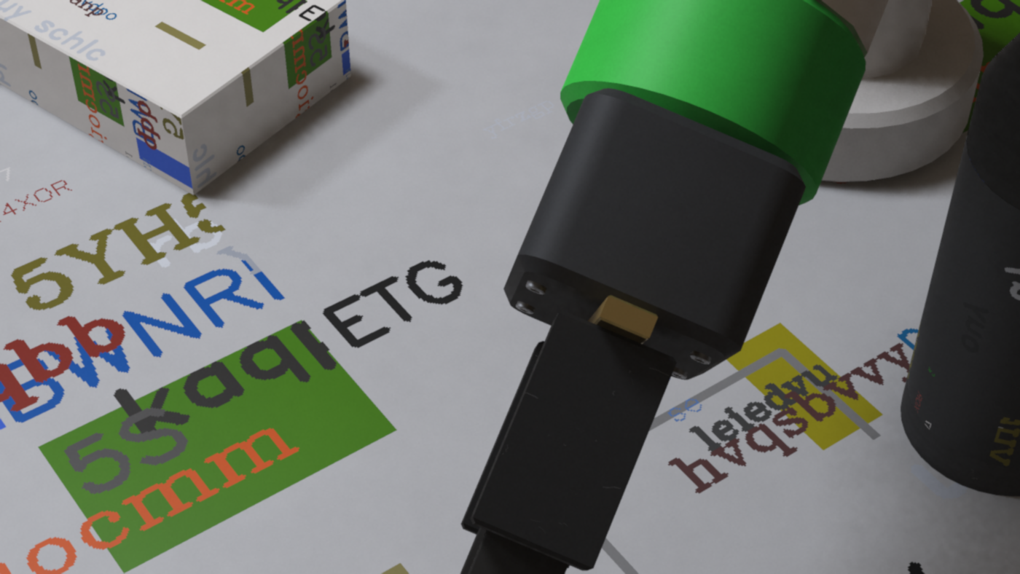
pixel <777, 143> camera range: 16.7 inches
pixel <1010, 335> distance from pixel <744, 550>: 4.3 inches
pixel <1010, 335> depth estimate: 21.6 inches
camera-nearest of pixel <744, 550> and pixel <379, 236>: pixel <744, 550>
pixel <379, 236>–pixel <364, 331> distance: 2.0 inches
